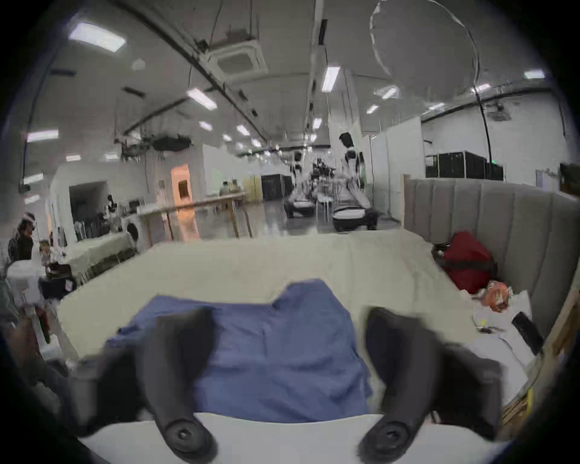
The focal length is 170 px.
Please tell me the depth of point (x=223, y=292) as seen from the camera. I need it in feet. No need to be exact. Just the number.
2
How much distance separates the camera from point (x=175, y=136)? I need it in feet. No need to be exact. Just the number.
16
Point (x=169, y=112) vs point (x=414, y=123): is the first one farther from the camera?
yes
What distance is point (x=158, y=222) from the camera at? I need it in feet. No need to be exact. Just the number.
8
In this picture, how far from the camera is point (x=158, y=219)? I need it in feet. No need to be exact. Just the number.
8
